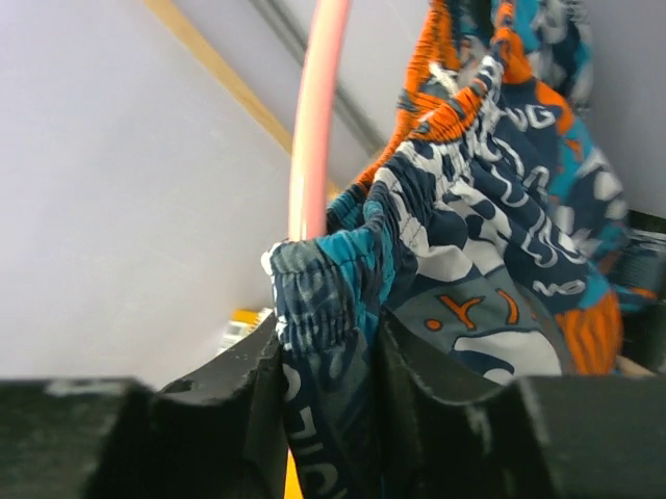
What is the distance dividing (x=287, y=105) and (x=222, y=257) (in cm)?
28.3

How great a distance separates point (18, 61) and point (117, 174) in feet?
0.526

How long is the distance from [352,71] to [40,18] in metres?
0.405

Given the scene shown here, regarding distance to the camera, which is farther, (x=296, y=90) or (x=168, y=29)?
(x=296, y=90)

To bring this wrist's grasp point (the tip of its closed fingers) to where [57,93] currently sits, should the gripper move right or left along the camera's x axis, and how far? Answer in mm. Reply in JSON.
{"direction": "left", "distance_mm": 339}

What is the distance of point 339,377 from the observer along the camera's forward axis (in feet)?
0.325

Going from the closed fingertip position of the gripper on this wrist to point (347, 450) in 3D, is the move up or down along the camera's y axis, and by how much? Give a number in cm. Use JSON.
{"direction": "down", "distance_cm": 3.0}

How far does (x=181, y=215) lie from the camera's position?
643mm

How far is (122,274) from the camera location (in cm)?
62.4

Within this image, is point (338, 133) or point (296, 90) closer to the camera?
point (296, 90)

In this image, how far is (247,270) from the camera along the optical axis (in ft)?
2.489

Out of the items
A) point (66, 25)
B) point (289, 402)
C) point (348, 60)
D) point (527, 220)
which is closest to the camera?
point (289, 402)

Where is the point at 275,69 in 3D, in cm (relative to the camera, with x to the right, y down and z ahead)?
(-9.8, -29.2, 64.0)

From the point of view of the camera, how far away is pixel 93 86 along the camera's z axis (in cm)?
51.0

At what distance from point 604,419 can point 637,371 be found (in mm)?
472

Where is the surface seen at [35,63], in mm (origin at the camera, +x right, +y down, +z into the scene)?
(-350, -221, 469)

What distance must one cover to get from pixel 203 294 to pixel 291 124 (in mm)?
335

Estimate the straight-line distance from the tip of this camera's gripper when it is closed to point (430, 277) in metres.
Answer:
0.051

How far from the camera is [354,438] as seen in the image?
0.334 feet

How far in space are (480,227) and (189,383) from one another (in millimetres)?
166

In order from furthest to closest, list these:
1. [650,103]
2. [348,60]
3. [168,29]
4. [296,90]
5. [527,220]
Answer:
[296,90] → [348,60] → [168,29] → [650,103] → [527,220]

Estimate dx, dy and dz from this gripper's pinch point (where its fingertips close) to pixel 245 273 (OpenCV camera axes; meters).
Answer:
(-0.169, 0.018, 0.609)

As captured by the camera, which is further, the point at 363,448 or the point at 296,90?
the point at 296,90

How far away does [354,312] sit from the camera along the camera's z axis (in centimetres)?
10.2

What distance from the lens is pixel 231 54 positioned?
586 millimetres

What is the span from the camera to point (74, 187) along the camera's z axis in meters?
0.540

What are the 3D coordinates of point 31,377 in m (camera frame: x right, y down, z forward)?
(-0.453, 0.184, 0.597)
